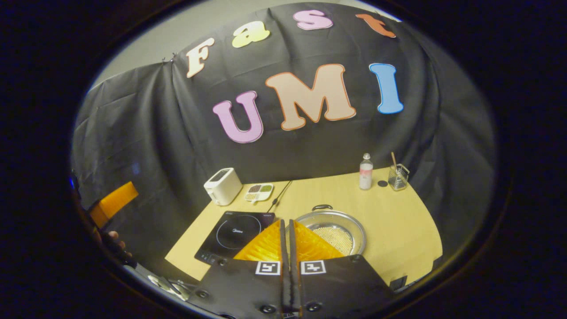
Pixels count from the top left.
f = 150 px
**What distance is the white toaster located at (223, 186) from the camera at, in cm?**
The white toaster located at (223, 186) sits about 71.4 centimetres away.

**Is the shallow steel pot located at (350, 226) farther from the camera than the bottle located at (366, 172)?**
no

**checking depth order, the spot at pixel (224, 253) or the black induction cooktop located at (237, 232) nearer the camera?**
The spot at pixel (224, 253), I think.

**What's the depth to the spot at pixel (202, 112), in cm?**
Estimated at 68.4 centimetres.

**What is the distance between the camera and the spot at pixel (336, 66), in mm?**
The depth is 484 millimetres.

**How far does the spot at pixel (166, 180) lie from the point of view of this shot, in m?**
0.707 metres, roughly.

